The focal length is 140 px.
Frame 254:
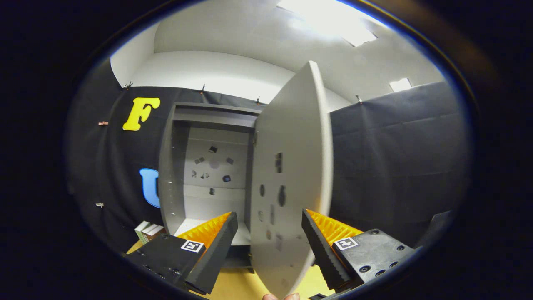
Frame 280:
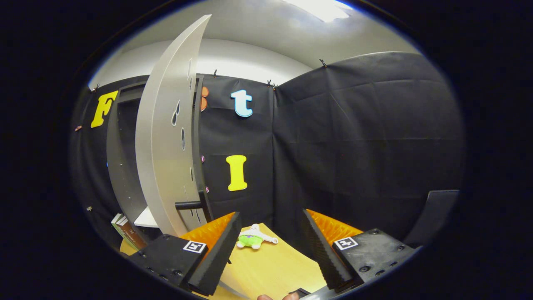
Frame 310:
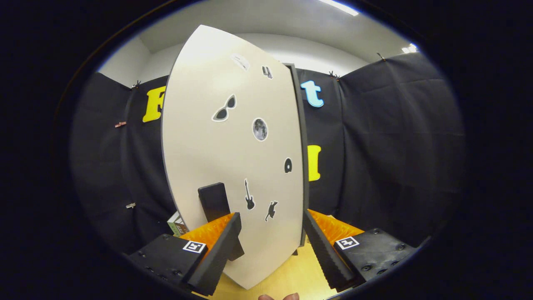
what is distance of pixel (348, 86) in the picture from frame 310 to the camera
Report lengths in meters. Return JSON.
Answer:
{"estimate_m": 1.097}
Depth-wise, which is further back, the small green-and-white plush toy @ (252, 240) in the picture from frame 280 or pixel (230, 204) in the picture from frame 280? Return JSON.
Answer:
{"estimate": "pixel (230, 204) in the picture from frame 280"}
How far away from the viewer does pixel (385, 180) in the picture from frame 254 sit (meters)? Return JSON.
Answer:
{"estimate_m": 0.688}
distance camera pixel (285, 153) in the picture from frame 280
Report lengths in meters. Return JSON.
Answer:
{"estimate_m": 1.337}
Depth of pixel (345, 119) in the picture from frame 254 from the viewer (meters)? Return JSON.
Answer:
{"estimate_m": 1.096}
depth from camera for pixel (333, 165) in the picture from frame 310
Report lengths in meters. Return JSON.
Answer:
{"estimate_m": 1.256}
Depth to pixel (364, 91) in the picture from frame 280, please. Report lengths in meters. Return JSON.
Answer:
{"estimate_m": 0.624}
